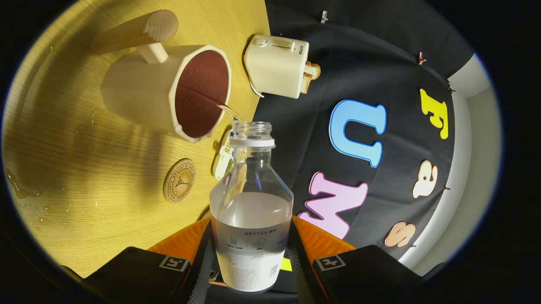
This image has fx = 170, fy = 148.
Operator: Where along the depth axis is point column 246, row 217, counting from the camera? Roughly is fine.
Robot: 10 centimeters
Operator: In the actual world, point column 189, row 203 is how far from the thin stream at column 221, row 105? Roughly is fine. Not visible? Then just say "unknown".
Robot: 25 centimeters
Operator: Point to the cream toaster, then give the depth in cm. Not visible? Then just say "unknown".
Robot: column 277, row 66, 38 centimeters
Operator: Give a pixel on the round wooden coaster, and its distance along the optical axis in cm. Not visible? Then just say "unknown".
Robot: column 179, row 179, 23 centimeters
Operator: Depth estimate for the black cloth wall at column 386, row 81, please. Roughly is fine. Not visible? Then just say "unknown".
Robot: 72 centimeters
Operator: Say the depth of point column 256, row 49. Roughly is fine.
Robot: 36 centimeters
